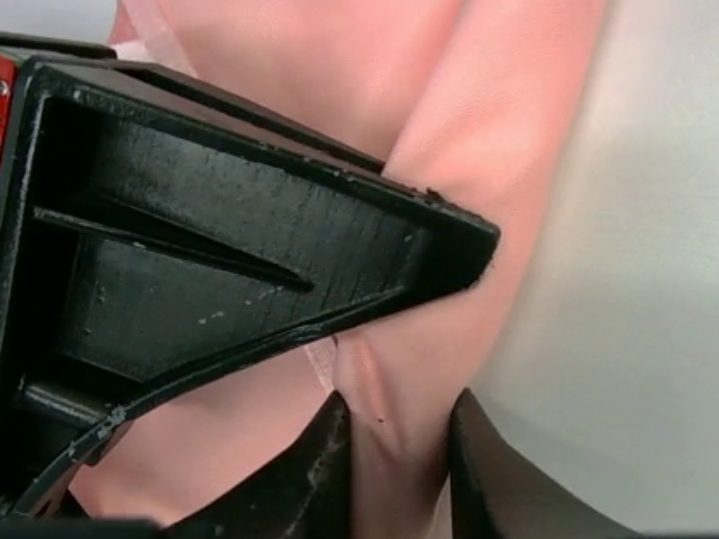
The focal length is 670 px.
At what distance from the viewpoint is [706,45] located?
12.4cm

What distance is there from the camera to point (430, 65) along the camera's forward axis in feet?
0.519

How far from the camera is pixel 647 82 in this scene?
0.130m

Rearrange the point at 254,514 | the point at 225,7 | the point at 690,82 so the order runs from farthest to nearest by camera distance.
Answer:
the point at 225,7, the point at 690,82, the point at 254,514

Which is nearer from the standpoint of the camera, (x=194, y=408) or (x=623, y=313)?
(x=623, y=313)

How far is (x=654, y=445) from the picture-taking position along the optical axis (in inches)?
4.99

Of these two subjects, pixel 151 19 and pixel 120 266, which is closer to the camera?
pixel 120 266

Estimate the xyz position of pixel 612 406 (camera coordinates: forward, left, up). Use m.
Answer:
(0.132, -0.051, -0.028)

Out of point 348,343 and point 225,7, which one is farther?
point 225,7

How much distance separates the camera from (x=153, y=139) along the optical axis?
0.121 metres

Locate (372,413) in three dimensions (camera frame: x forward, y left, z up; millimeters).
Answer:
(138, -3, -30)

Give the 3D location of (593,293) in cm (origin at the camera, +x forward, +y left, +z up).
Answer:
(13.5, -4.8, -0.5)

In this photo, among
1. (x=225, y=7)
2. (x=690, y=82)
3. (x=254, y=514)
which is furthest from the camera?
(x=225, y=7)

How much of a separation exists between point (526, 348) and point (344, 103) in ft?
0.250

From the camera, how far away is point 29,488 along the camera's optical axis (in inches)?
5.30

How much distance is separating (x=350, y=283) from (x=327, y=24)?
0.265ft

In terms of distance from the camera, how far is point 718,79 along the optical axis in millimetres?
123

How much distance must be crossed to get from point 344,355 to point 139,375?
0.041m

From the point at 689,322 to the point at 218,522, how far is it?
0.094 m

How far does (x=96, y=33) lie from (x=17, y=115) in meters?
0.133

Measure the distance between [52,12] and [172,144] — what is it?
159 mm

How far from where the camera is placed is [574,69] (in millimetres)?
132

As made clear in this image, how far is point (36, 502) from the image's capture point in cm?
13.5
